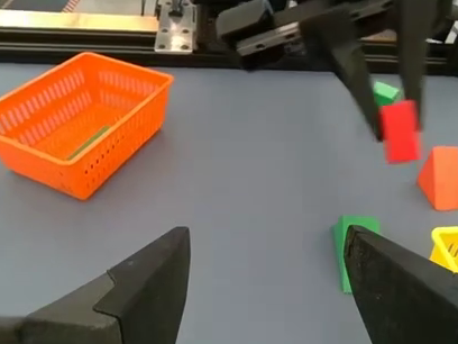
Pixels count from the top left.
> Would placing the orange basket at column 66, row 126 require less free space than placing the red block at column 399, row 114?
no
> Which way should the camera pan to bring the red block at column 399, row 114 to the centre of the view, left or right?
right
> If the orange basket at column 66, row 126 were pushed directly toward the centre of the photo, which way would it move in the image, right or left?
right
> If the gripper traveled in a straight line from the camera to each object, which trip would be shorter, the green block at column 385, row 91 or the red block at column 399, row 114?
the red block
